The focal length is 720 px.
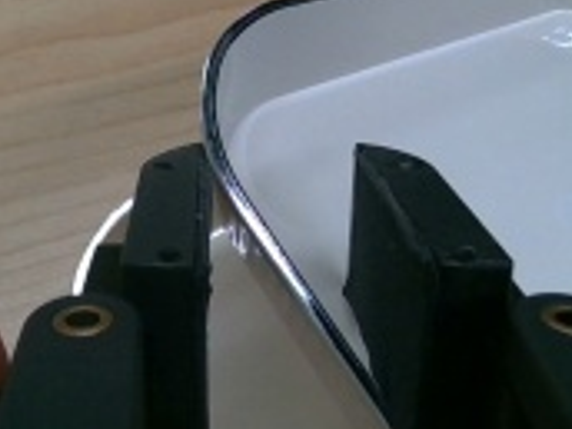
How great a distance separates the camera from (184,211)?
8.4 cm

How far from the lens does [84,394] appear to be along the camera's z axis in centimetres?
6.1

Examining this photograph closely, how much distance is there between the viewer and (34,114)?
17.3cm

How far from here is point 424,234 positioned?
7.7cm

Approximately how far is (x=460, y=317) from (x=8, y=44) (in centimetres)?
14.9

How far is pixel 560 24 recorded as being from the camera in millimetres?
200

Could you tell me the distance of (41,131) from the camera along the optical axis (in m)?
0.171

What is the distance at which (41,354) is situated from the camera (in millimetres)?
64

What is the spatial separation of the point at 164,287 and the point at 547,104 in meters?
0.143

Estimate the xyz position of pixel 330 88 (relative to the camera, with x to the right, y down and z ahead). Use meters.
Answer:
(0.010, -0.030, 0.171)

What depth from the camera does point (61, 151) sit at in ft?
0.560

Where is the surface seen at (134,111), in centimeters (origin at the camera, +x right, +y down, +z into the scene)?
(-3.9, -2.7, 18.3)

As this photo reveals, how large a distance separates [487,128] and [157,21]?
0.308ft

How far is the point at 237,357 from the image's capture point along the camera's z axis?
0.141 meters

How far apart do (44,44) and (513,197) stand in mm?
124

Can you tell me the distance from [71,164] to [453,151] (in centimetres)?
9.1

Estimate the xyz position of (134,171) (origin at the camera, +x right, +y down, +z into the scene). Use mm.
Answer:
(-37, -11, 175)

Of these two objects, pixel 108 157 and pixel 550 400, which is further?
pixel 108 157
